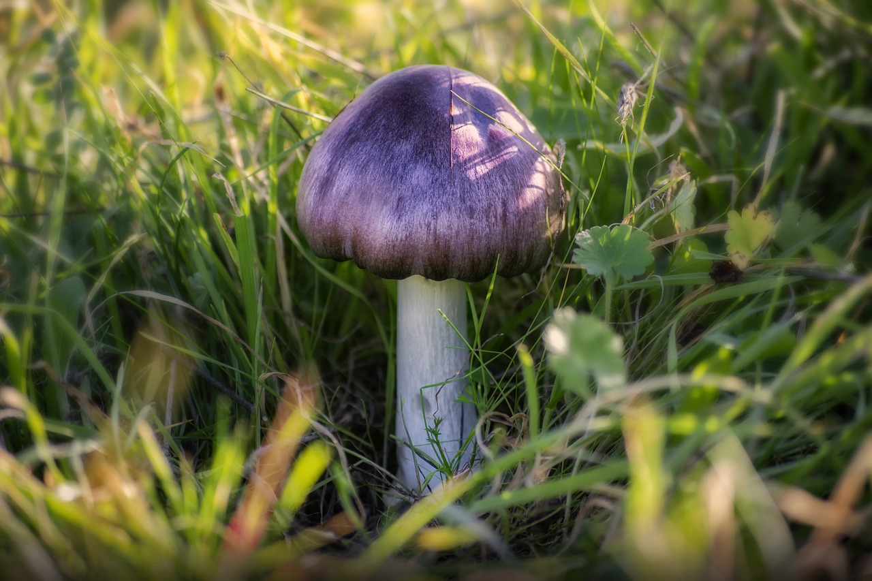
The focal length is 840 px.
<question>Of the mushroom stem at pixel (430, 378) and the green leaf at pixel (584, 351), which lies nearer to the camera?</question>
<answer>the green leaf</answer>
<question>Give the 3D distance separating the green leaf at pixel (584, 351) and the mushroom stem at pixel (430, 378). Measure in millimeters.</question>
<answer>approx. 85mm</answer>
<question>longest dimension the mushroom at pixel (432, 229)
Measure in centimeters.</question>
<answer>approx. 11.0cm</answer>
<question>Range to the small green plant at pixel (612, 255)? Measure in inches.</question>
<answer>approx. 8.5in</answer>
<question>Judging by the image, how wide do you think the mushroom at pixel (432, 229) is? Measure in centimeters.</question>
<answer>approx. 6.9cm</answer>
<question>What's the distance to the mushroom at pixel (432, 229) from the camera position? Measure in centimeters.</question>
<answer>approx. 21.2cm</answer>
